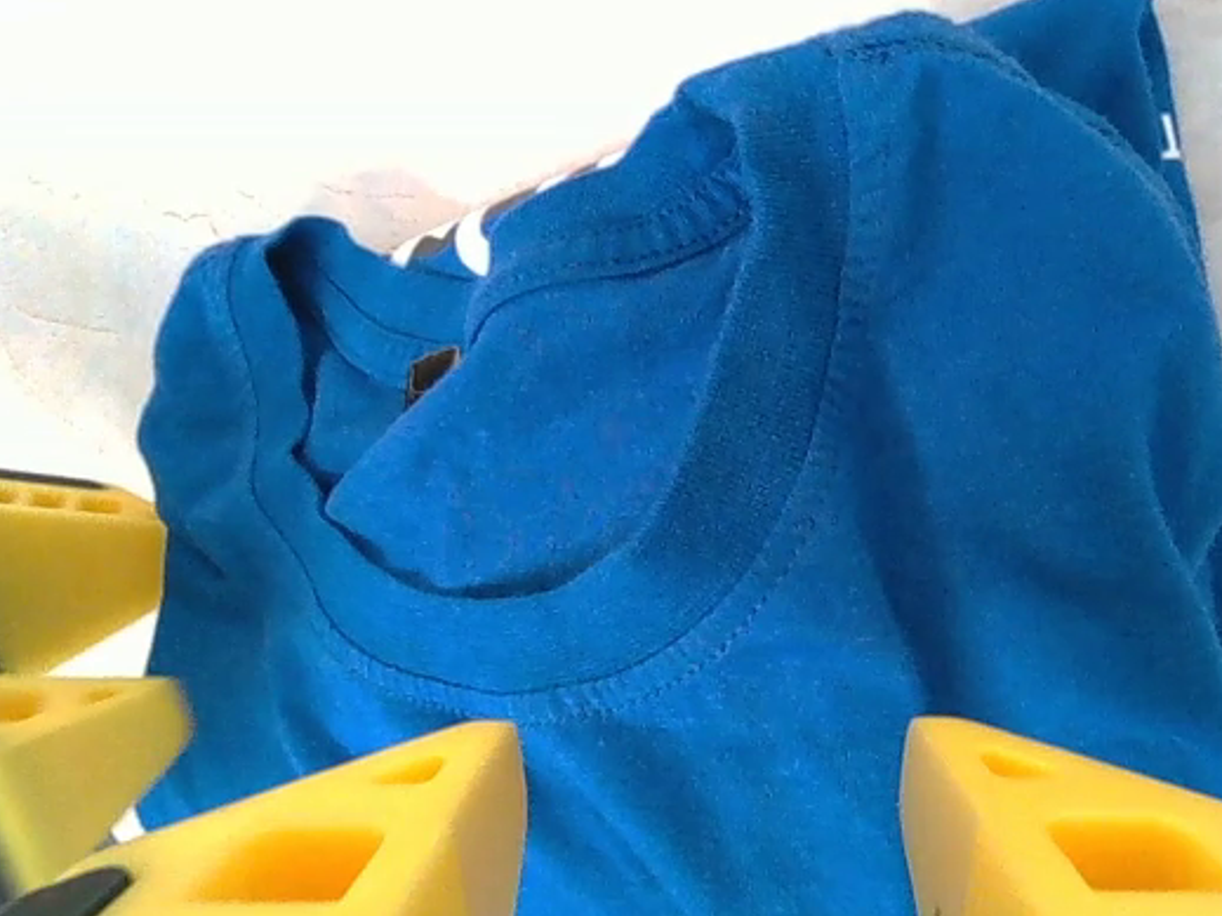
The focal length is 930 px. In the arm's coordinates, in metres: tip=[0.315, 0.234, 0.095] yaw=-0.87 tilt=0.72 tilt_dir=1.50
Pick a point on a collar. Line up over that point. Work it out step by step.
Collar: at (660, 559)
Where the gripper would land: (846, 689)
Error right in the picture ≈ -0.023 m
Error up in the picture ≈ 0.017 m
Picture right, in the arm's axes = (cos(yaw), sin(yaw)) = (cos(-0.87), sin(-0.87)) = (0.645, -0.764)
Picture up, in the arm's axes = (-sin(yaw), cos(yaw)) = (0.764, 0.645)
Move = error right × picture right + error up × picture up = -0.023 × (0.645, -0.764) + 0.017 × (0.764, 0.645) = (-0.002, 0.029) m
Target = tip + move = (0.315, 0.234) + (-0.002, 0.029) = (0.313, 0.263) m
Length of the move = √((-0.002)² + 0.029²) = 0.029 m
Lined up before moving (within 0.02 m)? 0.029 ≥ 0.02, so no
